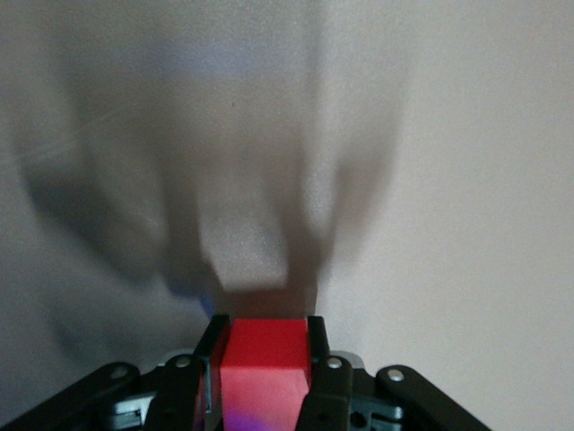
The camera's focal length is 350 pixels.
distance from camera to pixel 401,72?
approx. 0.13 m

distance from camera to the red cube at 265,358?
approx. 0.13 m

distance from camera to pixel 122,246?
approx. 0.15 m

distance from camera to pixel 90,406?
approx. 0.09 m

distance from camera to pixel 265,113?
approx. 0.13 m

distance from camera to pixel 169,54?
approx. 0.12 m

